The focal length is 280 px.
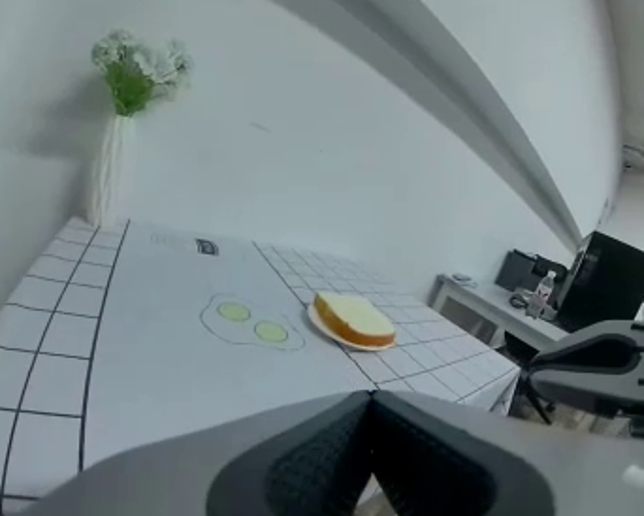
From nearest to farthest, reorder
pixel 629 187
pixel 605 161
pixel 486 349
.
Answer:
1. pixel 486 349
2. pixel 605 161
3. pixel 629 187

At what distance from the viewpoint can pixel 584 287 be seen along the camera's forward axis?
0.927 metres

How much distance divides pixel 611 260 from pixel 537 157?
61.1 cm

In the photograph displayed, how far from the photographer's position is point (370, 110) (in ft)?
2.489

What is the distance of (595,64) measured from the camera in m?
1.161

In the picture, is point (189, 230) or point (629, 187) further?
point (629, 187)

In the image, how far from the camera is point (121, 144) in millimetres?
465

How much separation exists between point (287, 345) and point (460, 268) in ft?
4.003

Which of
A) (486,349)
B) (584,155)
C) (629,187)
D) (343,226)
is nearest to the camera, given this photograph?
(486,349)

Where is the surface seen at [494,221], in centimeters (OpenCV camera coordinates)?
(91.7, -20.3, 133.9)

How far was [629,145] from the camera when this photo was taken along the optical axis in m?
2.384

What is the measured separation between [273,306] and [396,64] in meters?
0.766

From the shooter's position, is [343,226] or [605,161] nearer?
[343,226]

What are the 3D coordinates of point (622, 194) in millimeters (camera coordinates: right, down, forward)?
(4510, -1008, 2830)

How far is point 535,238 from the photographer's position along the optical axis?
5.831ft

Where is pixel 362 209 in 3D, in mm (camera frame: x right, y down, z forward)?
(126, -154, 888)

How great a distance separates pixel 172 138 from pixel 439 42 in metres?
0.748

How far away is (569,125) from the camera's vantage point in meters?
1.172

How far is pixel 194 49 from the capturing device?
0.512 m

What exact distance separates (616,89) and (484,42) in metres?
2.635

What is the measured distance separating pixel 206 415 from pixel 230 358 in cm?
8.6

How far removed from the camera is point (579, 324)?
925 millimetres

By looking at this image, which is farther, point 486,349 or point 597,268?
point 597,268
